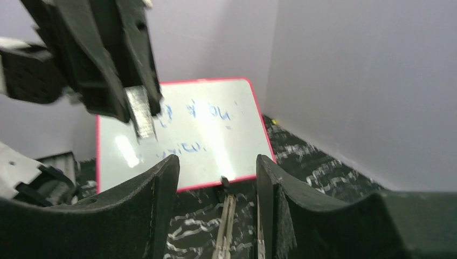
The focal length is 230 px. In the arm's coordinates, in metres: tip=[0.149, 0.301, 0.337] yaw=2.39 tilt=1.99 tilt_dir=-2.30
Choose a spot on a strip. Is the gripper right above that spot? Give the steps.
Strip: pixel (141, 111)
Spot straight below the gripper: below the image
Gap right in the image ≈ -0.052 m
Gap up in the image ≈ 0.019 m
Image right, in the arm's axes = (cos(yaw), sin(yaw)) = (cos(2.39), sin(2.39)) = (-0.731, 0.683)
Image up, in the arm's axes = (-sin(yaw), cos(yaw)) = (-0.683, -0.731)
Move = gap right × image right + gap up × image up = -0.052 × (-0.731, 0.683) + 0.019 × (-0.683, -0.731) = (0.025, -0.049) m
Goal = tip + move = (0.149, 0.301) + (0.025, -0.049) = (0.174, 0.252) m
Distance to move = √(0.025² + (-0.049)²) = 0.055 m
Lined up (within 0.02 m)? 0.055 ≥ 0.02, so no
